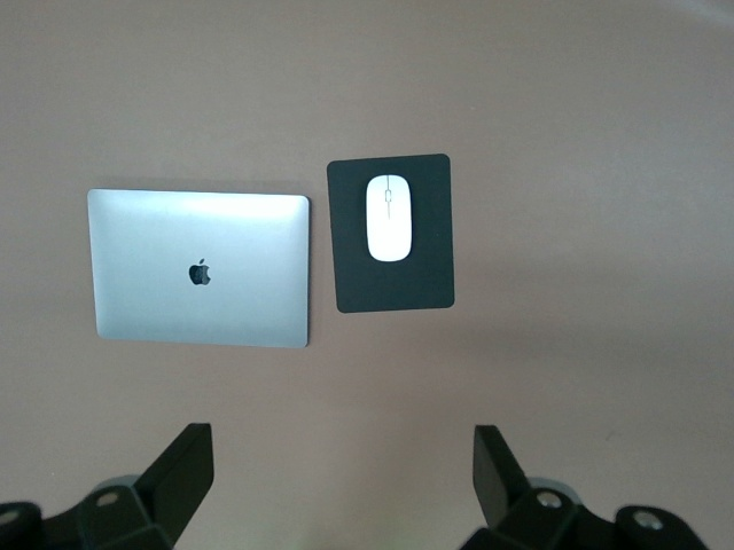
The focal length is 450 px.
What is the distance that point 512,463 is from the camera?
0.409 ft

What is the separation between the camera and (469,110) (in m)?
0.58

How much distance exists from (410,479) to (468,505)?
0.10 m

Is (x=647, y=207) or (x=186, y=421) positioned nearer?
(x=647, y=207)

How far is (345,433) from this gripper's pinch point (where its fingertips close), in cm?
51.9

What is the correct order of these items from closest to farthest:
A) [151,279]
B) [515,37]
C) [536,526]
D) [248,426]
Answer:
[536,526] < [515,37] < [151,279] < [248,426]

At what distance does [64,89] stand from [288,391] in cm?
51.0

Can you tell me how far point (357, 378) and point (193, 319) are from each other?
0.25 metres

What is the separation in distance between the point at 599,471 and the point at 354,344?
411 millimetres

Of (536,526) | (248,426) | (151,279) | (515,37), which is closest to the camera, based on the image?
(536,526)

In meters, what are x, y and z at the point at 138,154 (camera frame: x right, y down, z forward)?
(-0.315, -0.171, 0.599)

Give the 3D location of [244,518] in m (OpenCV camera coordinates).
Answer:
(-0.195, 0.370, 0.684)

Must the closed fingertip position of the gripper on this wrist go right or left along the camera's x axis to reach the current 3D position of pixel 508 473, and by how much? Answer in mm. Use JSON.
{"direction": "right", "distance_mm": 47}

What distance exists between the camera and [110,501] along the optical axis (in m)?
0.10

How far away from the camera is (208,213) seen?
23.62 inches

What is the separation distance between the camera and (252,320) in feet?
2.04

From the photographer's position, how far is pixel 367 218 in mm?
584

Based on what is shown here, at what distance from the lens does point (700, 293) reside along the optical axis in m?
0.61

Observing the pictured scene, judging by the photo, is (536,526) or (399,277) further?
(399,277)

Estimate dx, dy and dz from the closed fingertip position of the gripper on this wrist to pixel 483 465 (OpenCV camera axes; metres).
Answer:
(0.046, -0.004, -0.025)

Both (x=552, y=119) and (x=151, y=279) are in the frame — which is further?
(x=151, y=279)

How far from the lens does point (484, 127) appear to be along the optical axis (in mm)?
582

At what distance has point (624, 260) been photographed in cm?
60.5

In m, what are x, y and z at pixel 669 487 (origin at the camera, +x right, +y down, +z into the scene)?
(0.445, 0.310, 0.656)

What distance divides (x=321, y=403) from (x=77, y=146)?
0.49 metres

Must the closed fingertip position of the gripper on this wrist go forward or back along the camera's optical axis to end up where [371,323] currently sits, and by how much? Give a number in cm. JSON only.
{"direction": "forward", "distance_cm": 46.4}

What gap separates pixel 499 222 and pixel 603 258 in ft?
0.50
